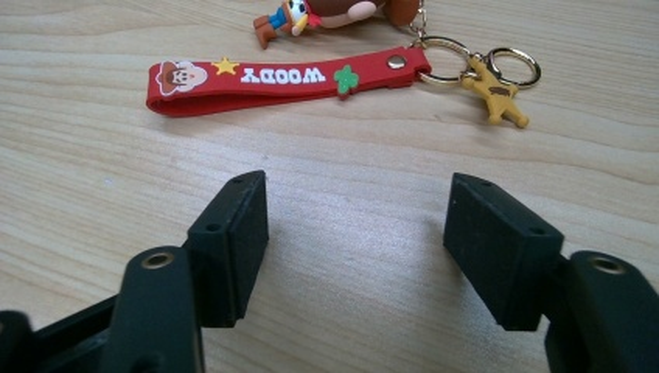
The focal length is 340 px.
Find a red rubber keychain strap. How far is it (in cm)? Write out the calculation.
Position in the image: (195, 89)
Edge pixels: (148, 91), (429, 70)
Apparent size = sqrt((429 - 148)**2 + (91 - 70)**2) = 282 px
True size ~ 10.8 cm
Depth = focal length * true size / apparent size = 340 * 10.8 / 282 = 13.0 cm
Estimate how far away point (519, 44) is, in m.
0.154
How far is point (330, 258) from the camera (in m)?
0.105
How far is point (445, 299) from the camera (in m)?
0.099
